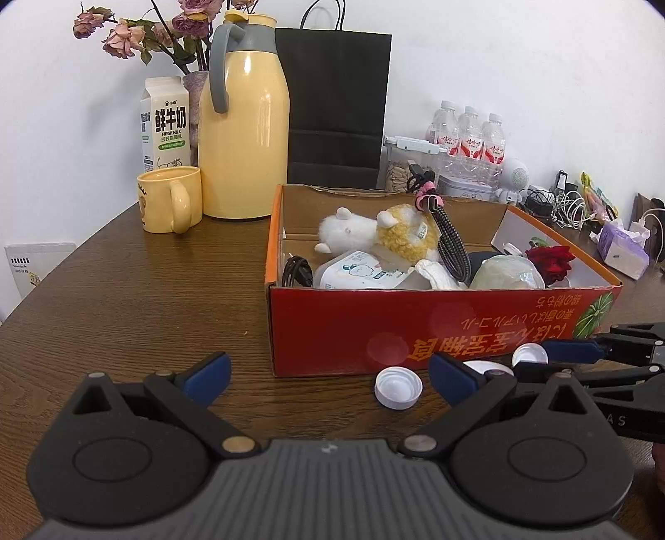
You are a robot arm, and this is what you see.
To make the yellow plush located at column 407, row 233 bump the yellow mug by a sideways shove, should the shove go leftward or rightward, as the camera sees it?
A) leftward
B) rightward
Answer: A)
To decrease the gap between the yellow mug and the white plush located at column 345, row 231 by moving only the yellow mug, do I sweep it right or left in the image?
A) right
B) left
Answer: A)
After the wrist spins the camera 180 degrees about its viewing axis, where does the milk carton located at column 165, row 100 appear, right or left?
A) right
B) left
Answer: A)
If the photo were flipped vertically, which side would the milk carton located at column 165, row 100 be on, right or left?
A) right
B) left
Answer: B)
